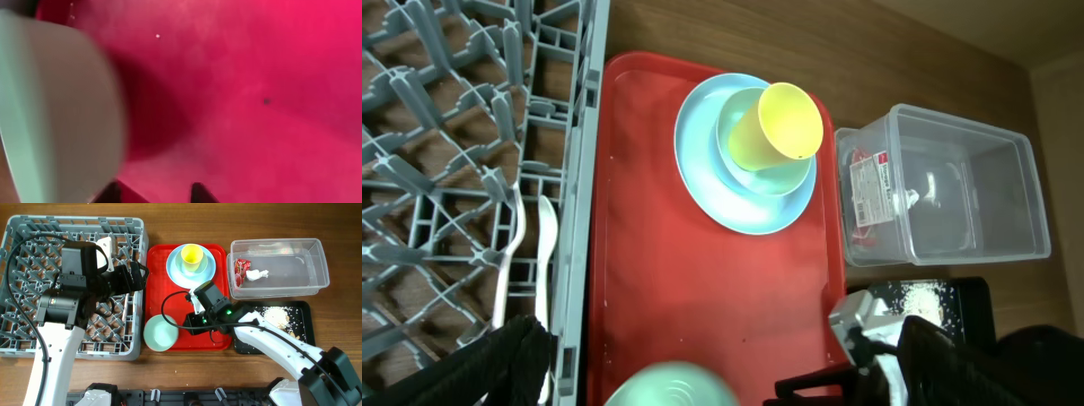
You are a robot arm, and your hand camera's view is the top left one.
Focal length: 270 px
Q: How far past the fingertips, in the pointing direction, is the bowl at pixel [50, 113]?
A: 2.4 centimetres.
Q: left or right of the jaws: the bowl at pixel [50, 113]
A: Left.
